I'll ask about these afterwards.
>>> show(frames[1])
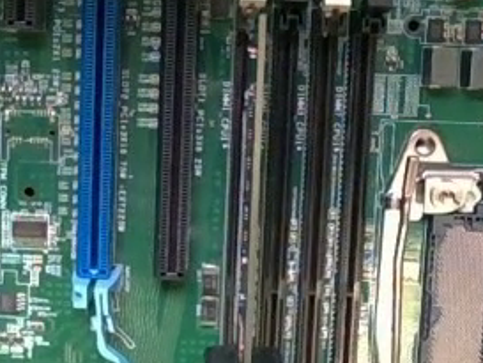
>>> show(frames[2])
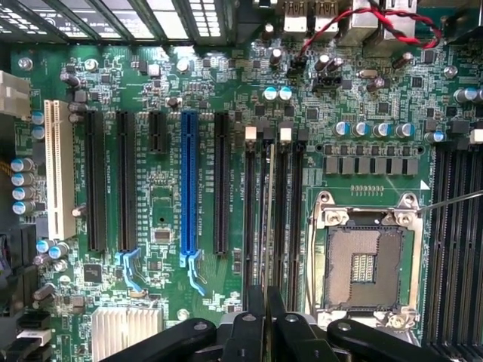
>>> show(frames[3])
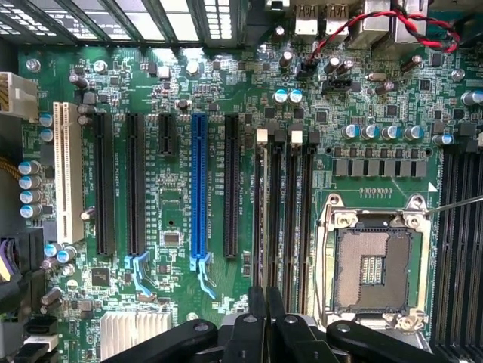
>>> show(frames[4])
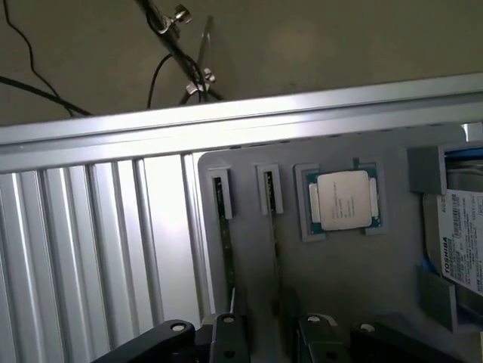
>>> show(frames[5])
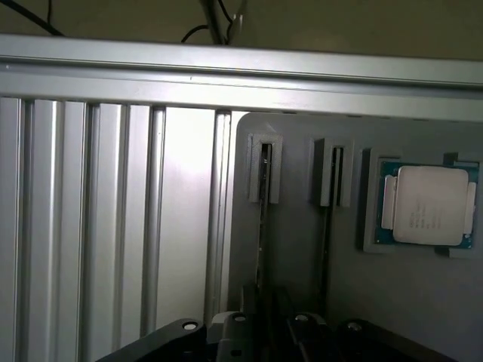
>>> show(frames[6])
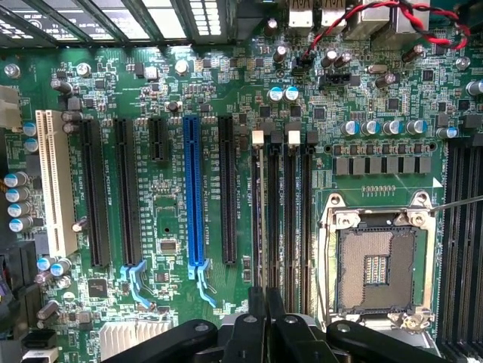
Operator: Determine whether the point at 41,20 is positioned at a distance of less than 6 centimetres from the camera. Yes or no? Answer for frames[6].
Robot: No.
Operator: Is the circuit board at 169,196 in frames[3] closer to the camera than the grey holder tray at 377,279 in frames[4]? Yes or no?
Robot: Yes.
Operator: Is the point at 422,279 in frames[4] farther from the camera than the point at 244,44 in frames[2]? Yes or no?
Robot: Yes.
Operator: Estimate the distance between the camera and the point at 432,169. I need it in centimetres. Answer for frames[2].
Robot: 19.5
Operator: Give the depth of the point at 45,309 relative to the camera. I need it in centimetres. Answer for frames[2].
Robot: 20.3
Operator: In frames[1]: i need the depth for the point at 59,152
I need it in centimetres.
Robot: 18.9
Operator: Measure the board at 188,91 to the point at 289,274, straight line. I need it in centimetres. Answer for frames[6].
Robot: 13.2
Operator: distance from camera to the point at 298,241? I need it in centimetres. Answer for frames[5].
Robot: 17.2
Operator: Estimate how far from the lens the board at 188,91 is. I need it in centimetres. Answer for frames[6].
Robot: 18.0
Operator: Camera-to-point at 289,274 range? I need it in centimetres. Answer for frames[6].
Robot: 19.4
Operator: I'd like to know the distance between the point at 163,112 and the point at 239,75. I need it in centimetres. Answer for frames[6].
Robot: 5.2
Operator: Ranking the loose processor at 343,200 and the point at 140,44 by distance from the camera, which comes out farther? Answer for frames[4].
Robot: point at 140,44
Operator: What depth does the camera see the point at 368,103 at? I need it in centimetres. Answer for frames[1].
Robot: 18.6
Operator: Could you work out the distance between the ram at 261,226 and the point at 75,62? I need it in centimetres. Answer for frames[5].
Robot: 15.0
